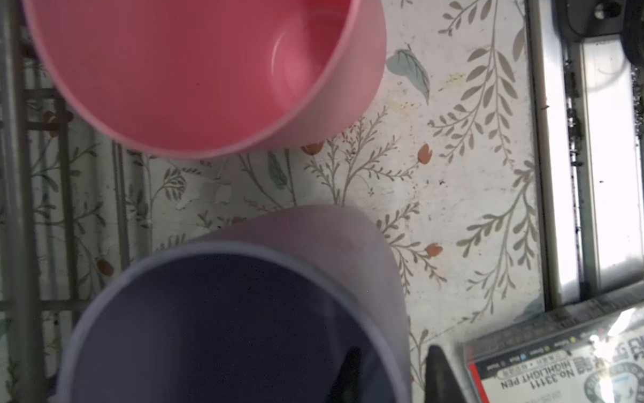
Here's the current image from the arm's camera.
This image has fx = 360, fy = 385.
Prompt: Depth reading at point 277,206 (m)? Number only.
Response: 0.194

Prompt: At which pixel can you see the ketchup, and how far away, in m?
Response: No ketchup visible.

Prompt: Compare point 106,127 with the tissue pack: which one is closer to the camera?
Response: Tissue pack not visible.

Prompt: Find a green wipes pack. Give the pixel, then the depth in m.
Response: Green wipes pack not visible.

